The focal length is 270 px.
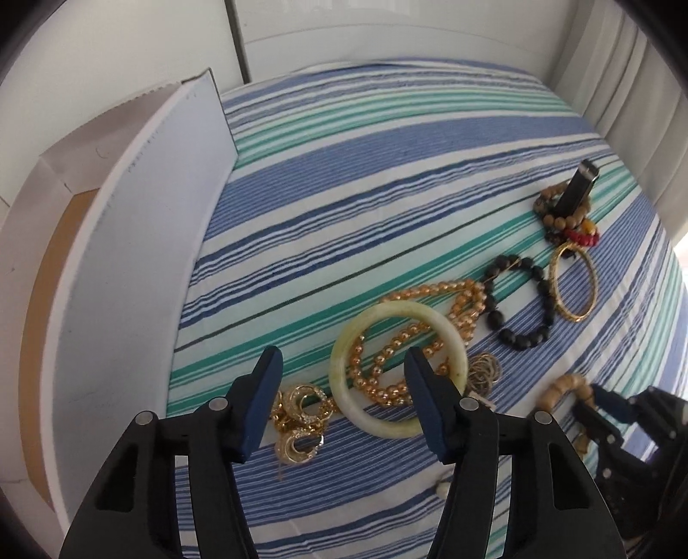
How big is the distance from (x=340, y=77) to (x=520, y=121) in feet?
0.856

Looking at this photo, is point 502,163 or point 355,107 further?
point 355,107

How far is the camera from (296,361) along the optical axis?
0.497 feet

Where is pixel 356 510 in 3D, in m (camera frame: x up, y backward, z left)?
(-0.135, -0.115, -0.009)

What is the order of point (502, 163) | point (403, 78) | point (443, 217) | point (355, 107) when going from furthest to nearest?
point (403, 78) > point (355, 107) > point (502, 163) > point (443, 217)

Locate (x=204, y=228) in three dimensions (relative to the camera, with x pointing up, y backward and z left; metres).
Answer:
(0.043, -0.184, 0.107)

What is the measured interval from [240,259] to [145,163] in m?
0.095

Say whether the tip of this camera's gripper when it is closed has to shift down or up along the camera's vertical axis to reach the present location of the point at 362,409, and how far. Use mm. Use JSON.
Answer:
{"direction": "down", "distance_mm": 34}

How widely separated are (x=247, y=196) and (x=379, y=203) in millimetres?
107

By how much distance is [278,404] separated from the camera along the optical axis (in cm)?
13.5

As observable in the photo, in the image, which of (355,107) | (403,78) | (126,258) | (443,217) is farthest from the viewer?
(403,78)

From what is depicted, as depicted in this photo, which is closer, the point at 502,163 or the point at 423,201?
the point at 423,201

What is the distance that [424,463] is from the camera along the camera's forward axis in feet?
0.413

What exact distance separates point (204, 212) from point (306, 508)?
0.714 feet

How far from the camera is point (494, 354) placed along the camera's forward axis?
0.150 m

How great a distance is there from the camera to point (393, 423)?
13.0 centimetres

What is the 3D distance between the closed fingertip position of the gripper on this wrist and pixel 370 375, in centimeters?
2.8

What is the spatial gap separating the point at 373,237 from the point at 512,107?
351mm

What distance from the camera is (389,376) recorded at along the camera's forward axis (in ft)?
0.480

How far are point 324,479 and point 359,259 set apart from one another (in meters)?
0.142

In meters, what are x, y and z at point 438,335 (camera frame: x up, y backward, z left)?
(-0.032, -0.156, -0.060)

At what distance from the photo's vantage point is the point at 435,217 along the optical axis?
0.190 metres

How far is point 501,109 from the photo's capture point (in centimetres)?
26.7

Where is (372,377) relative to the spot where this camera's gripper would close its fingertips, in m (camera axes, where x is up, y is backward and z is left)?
(-0.018, -0.013, -0.018)

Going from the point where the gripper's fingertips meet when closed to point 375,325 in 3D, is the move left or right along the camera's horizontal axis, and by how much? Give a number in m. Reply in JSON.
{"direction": "right", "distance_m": 0.021}

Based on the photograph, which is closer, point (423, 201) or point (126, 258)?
point (126, 258)

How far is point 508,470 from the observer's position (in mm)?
117
